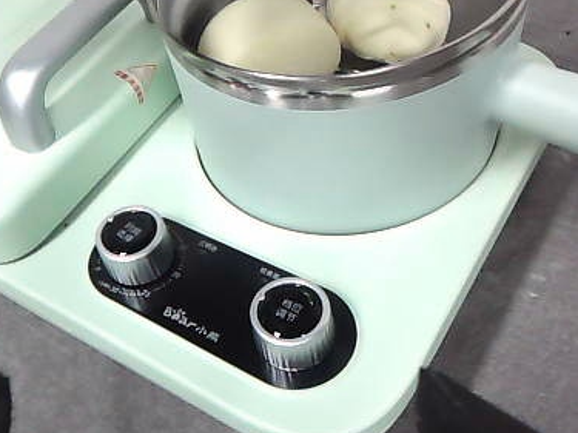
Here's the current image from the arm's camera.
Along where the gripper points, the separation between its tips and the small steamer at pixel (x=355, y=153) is 164 mm.
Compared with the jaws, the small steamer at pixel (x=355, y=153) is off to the right.
